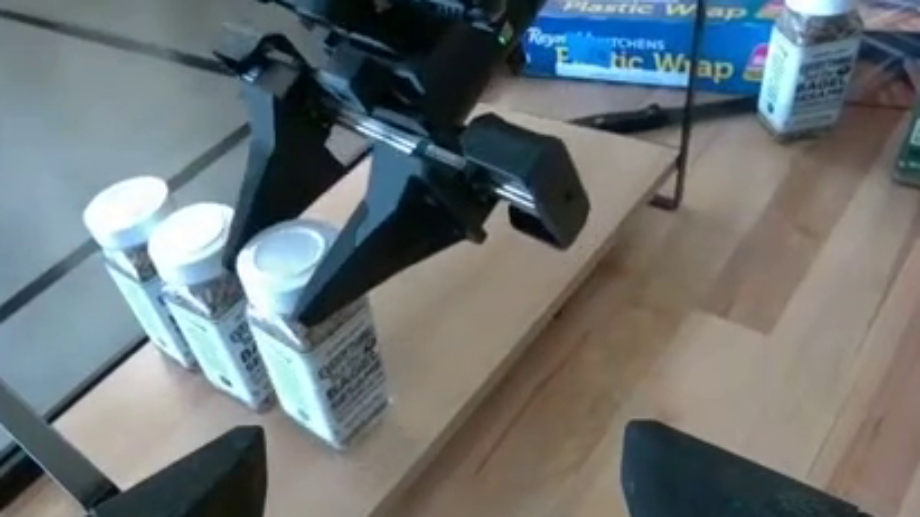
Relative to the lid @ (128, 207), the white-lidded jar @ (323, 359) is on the right in the image.
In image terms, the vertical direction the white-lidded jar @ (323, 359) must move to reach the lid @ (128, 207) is up.
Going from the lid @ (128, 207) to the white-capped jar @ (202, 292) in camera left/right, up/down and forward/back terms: 2 inches right, 2 inches down and 1 inch back.
